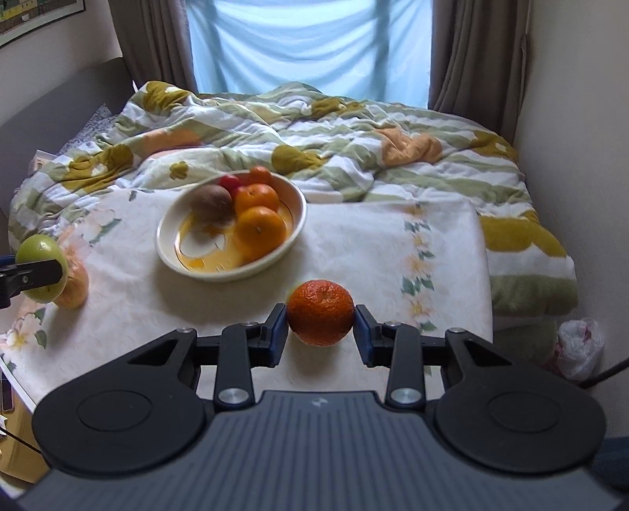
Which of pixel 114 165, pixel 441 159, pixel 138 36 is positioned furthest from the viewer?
pixel 138 36

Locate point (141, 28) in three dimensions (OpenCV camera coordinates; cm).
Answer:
(-96.8, -117.2, 106.0)

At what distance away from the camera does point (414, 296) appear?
0.977 feet

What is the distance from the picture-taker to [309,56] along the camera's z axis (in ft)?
4.25

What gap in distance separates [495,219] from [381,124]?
1.851ft

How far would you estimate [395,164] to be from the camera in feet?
2.67

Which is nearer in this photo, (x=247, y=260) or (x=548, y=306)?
(x=247, y=260)

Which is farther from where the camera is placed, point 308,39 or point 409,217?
point 308,39

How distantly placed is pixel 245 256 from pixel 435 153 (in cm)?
72.8

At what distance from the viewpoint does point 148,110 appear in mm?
1006

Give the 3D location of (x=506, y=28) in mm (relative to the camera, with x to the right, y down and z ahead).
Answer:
(801, -906, 790)

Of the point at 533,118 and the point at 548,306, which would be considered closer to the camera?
the point at 548,306

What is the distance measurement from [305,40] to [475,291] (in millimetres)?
1462

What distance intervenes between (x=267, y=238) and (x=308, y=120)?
2.988 ft

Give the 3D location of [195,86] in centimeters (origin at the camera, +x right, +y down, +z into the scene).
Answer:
(-68.9, -88.0, 138.9)

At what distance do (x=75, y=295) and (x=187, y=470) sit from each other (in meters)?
0.37

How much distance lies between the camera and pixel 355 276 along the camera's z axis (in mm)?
321

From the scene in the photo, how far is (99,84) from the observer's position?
1.09 meters

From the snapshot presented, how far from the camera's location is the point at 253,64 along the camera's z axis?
4.518 feet

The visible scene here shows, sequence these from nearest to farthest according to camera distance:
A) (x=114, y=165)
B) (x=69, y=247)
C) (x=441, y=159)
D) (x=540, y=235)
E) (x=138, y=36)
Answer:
(x=69, y=247), (x=540, y=235), (x=441, y=159), (x=114, y=165), (x=138, y=36)

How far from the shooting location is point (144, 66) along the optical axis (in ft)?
4.05

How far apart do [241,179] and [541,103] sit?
3.653 ft

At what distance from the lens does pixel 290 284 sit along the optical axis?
0.32 meters
